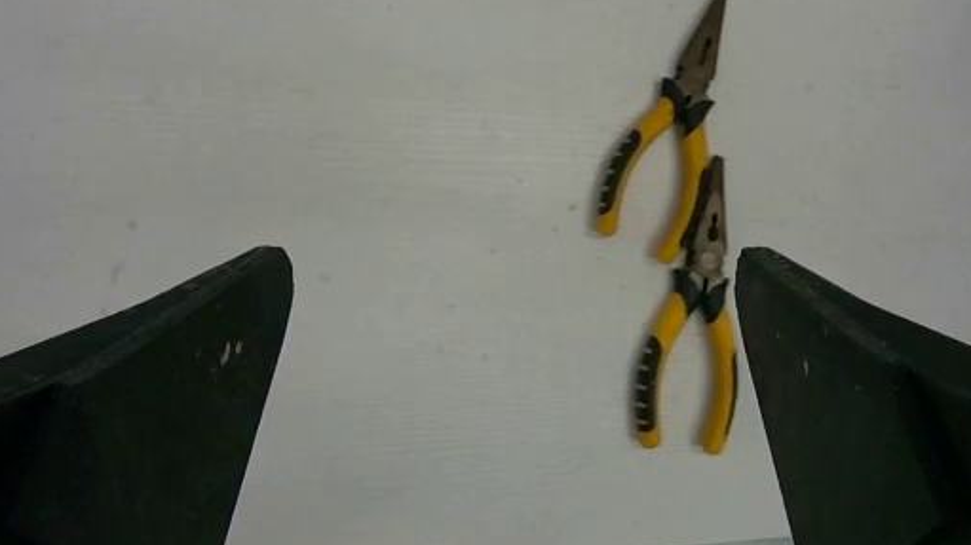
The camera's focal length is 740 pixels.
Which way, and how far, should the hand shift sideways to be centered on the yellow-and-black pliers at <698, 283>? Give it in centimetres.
right 9.4
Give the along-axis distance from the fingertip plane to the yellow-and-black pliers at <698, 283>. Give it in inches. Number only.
5.3
